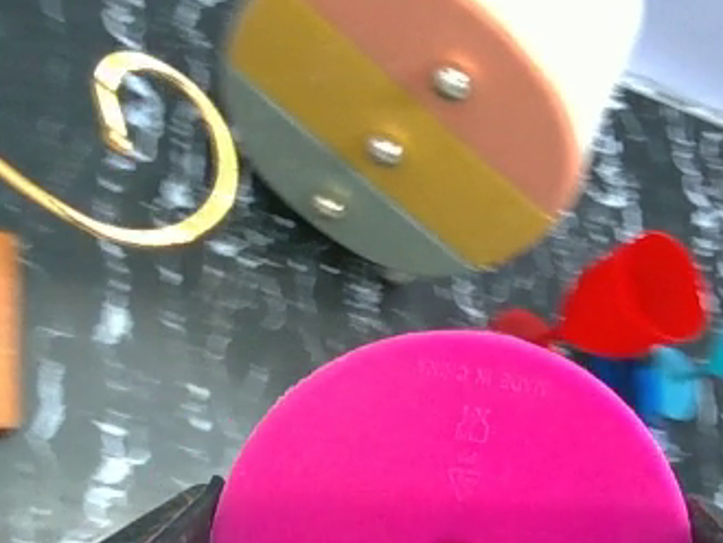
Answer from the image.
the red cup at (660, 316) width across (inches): 2.9
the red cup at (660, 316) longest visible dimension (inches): 4.4
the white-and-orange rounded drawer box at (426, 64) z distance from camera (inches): 19.1
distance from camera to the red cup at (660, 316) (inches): 25.7
